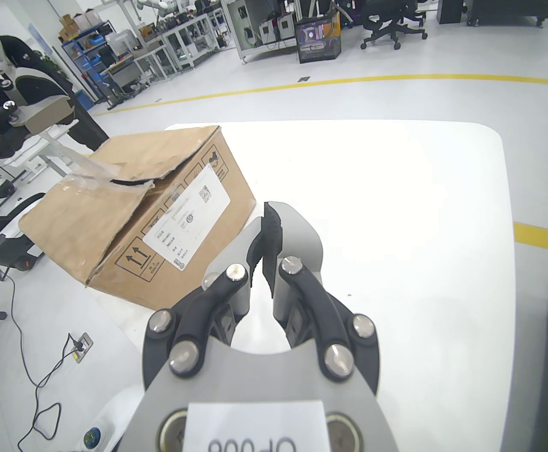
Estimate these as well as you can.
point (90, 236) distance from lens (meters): 0.20
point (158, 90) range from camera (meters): 3.73
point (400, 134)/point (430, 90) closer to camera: point (400, 134)
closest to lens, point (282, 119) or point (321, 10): point (282, 119)
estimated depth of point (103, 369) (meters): 0.91
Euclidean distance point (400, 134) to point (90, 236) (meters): 0.52
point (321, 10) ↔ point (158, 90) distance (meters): 3.04
